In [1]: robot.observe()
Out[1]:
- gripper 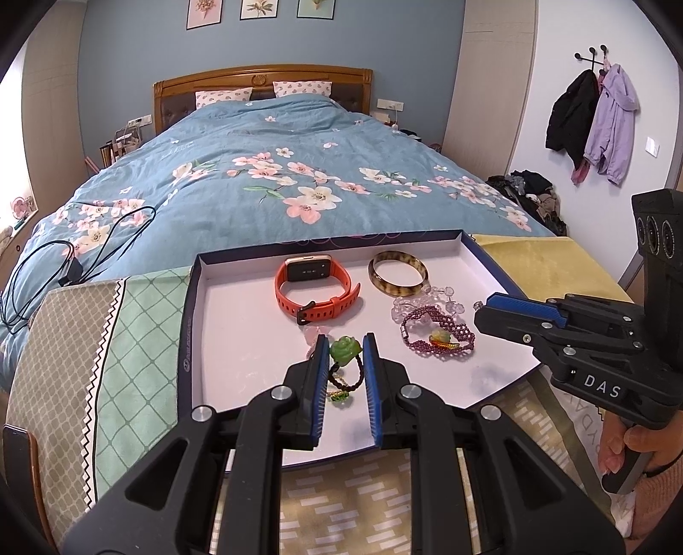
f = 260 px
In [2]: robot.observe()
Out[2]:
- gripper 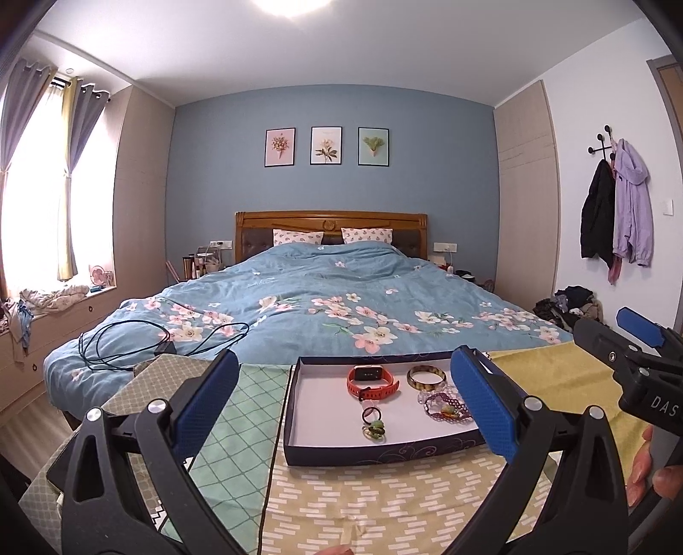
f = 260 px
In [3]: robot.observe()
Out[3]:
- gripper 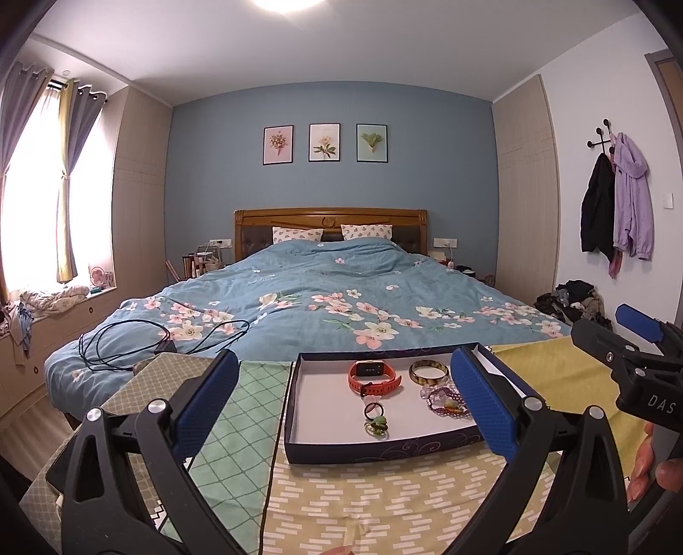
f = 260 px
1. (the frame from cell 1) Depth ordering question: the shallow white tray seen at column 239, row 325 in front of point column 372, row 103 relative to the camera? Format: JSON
{"answer": true}
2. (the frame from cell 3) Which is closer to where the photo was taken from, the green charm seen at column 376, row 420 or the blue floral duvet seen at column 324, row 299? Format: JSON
{"answer": "green charm"}
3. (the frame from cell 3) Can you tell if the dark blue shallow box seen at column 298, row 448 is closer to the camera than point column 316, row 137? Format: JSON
{"answer": true}
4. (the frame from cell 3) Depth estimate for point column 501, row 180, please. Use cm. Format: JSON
{"answer_cm": 226.7}
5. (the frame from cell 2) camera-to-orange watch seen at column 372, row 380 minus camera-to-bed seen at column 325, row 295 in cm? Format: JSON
{"answer_cm": -61.1}
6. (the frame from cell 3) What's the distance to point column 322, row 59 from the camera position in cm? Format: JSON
{"answer_cm": 173.5}
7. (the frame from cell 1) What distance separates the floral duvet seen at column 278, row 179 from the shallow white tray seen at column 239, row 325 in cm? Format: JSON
{"answer_cm": 42.8}
